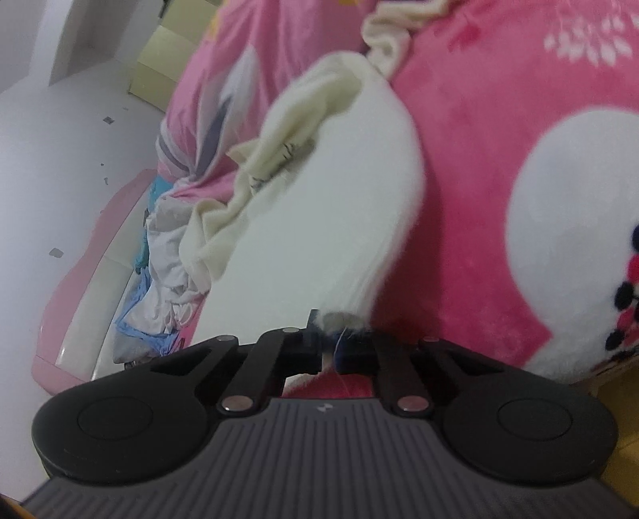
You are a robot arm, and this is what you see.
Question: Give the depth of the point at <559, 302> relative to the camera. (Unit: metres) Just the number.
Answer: 0.087

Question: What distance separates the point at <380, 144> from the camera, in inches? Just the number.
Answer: 9.0

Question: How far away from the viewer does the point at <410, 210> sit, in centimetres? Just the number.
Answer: 15.7

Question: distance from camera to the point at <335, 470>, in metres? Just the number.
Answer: 0.041

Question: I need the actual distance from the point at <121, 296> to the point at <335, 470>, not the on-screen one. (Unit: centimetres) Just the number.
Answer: 153.7

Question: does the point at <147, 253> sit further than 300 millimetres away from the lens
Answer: yes

